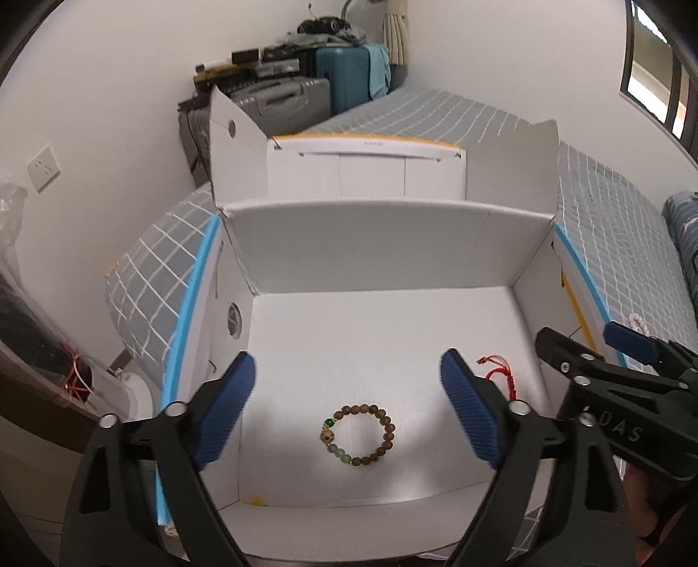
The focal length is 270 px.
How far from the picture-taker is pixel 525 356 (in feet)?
0.820

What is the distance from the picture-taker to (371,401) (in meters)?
0.226

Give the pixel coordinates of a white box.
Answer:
[384, 236]

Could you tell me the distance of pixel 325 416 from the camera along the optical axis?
0.216m

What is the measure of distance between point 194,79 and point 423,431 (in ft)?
3.145

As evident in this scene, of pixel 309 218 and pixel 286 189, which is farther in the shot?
pixel 286 189

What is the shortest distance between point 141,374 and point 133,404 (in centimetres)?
13.8

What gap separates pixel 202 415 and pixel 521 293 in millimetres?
344

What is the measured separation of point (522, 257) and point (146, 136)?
0.902m

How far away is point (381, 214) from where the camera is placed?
215mm

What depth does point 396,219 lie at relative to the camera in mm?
220

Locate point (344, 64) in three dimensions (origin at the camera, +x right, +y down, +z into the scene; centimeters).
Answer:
(-0.8, -74.6, 67.3)

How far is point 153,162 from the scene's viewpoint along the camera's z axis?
0.576 meters

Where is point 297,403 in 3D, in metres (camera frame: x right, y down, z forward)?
(-0.045, 0.105, 0.222)

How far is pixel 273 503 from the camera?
0.165 m

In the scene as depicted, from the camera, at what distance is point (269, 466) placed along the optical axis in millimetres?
186

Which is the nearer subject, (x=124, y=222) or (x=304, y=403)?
(x=304, y=403)

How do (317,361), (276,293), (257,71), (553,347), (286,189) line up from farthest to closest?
1. (257,71)
2. (286,189)
3. (276,293)
4. (317,361)
5. (553,347)
